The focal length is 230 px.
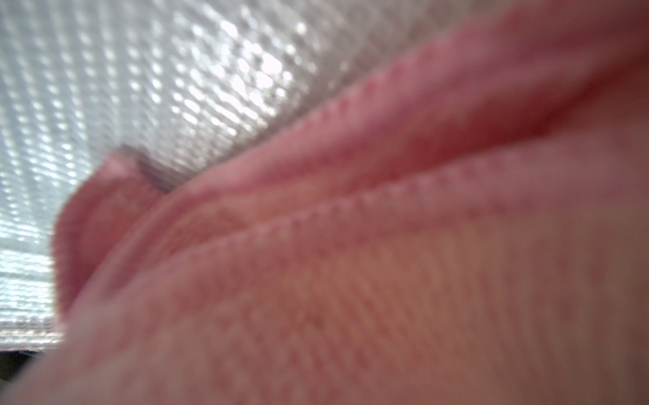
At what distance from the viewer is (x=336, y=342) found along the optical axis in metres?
0.067

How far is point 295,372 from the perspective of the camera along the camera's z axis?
0.206ft

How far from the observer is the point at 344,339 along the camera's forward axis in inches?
2.65

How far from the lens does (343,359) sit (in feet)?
0.224
